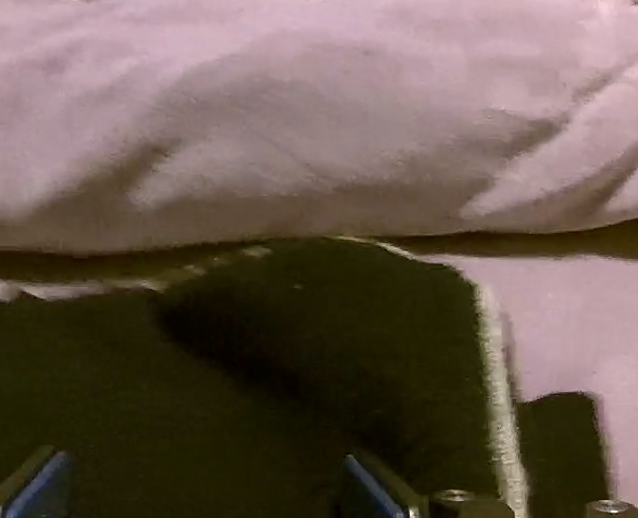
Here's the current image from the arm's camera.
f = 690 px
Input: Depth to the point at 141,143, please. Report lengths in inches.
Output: about 13.4 inches
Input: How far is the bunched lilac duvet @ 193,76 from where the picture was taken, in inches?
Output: about 13.7 inches
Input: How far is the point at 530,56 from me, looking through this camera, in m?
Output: about 0.375 metres
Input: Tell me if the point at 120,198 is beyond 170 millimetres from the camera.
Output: yes
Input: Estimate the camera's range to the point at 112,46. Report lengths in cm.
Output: about 37.0 centimetres
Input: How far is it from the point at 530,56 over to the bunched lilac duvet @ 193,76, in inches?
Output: about 7.4 inches
